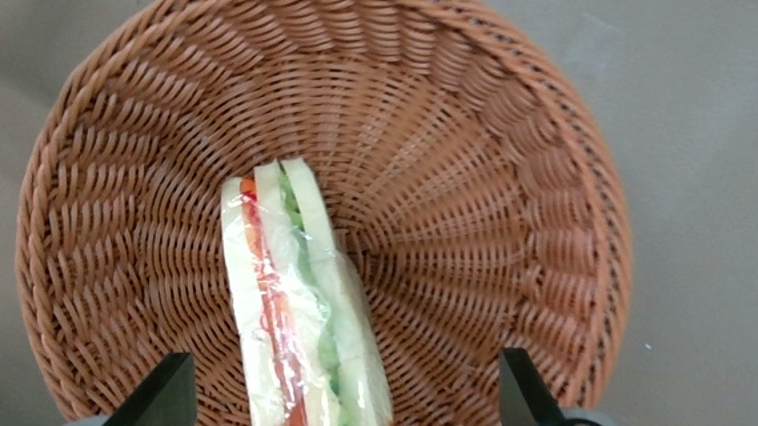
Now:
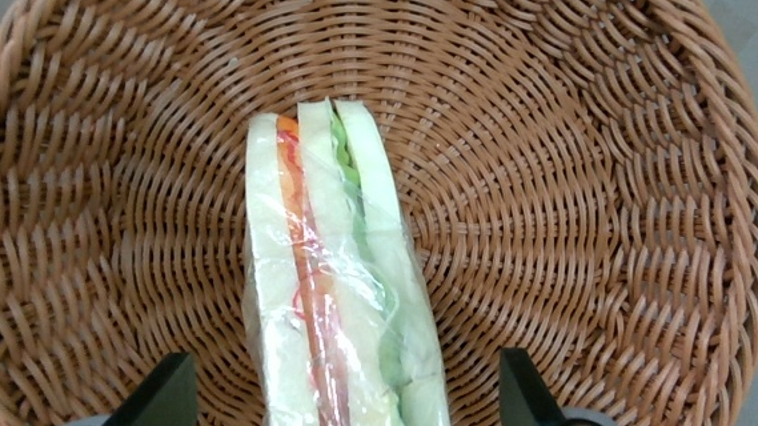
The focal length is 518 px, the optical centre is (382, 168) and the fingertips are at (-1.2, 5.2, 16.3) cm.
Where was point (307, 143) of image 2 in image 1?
[262, 198]
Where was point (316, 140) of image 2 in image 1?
[269, 195]
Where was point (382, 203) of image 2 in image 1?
[320, 237]
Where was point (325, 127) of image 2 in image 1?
[275, 184]
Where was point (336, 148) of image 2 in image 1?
[284, 199]
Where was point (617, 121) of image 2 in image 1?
[508, 135]
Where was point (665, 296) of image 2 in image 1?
[561, 267]
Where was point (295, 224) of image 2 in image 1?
[257, 264]
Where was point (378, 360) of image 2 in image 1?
[317, 353]
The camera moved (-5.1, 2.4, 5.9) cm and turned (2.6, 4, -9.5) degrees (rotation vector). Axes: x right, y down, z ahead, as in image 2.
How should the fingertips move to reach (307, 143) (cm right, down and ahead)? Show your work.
In image 1: (262, 198)
Lens distortion: small
With the camera's turn undone = (262, 198) rotated by (-2.6, -4, 9.5) degrees = (218, 199)
Disparity in x = 218 − 307 = -89 px
Pixels from centre = 218 − 382 = -164 px
Depth = (focal length × move right − pixels from centre × move ahead) / disparity = (518 × (-5.1) − (-164) × 5.9) / (-89) = (-2641.8 − (-967.6)) / (-89) = -1674.2 / (-89) = 18.8 cm
Right of the camera = (x − centre x) × depth / focal length = (307 − 382) × 18.8 / 518 = -2.7 cm
Down from the camera = (y − centre y) × depth / focal length = (143 − 168) × 18.8 / 518 = -0.9 cm
From the fingertips = (right, down, depth) − fingertips = (-2.7, -0.9, 18.8) − (-1.2, 5.2, 16.3) = (-1.5, -6.1, 2.5) cm
Is that point where the fingertips would close? no
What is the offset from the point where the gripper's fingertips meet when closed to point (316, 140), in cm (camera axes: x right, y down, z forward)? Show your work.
In image 1: (269, 195)
Lens distortion: small
With the camera's turn undone = (269, 195) rotated by (-2.6, -4, 9.5) degrees = (225, 197)
Disparity in x = 225 − 316 = -91 px
Pixels from centre = 225 − 382 = -157 px
Depth = (focal length × move right − pixels from centre × move ahead) / disparity = (518 × (-5.1) − (-157) × 5.9) / (-91) = (-2641.8 − (-926.3)) / (-91) = -1715.5 / (-91) = 18.9 cm
Right of the camera = (x − centre x) × depth / focal length = (316 − 382) × 18.9 / 518 = -2.4 cm
Down from the camera = (y − centre y) × depth / focal length = (140 − 168) × 18.9 / 518 = -1.0 cm
From the fingertips = (right, down, depth) − fingertips = (-2.4, -1.0, 18.9) − (-1.2, 5.2, 16.3) = (-1.2, -6.2, 2.6) cm
Is that point where the fingertips would close? no
